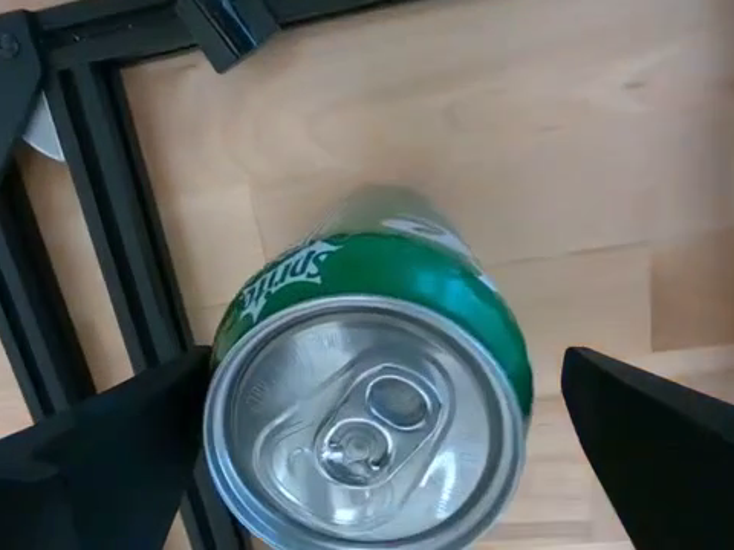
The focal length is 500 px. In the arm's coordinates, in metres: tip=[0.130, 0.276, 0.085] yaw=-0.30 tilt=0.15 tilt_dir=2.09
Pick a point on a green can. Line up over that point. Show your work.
Green can: pixel (367, 405)
Spot straight below the gripper: (386, 366)
Gap right in the picture: about -0.003 m
Gap up in the picture: about 0.004 m
Picture right, in the arm's axes = (cos(yaw), sin(yaw)) = (cos(-0.30), sin(-0.30)) = (0.955, -0.296)
Picture up, in the arm's axes = (-sin(yaw), cos(yaw)) = (0.296, 0.955)
Move = gap right * picture right + gap up * picture up = -0.003 * (0.955, -0.296) + 0.004 * (0.296, 0.955) = (-0.002, 0.005) m
New position = tip + move = (0.130, 0.276) + (-0.002, 0.005) = (0.128, 0.281) m
Length of the move = sqrt((-0.002)^2 + 0.005^2) = 0.005 m
Already lined up (within 0.02 m)? 0.005 < 0.02, so yes
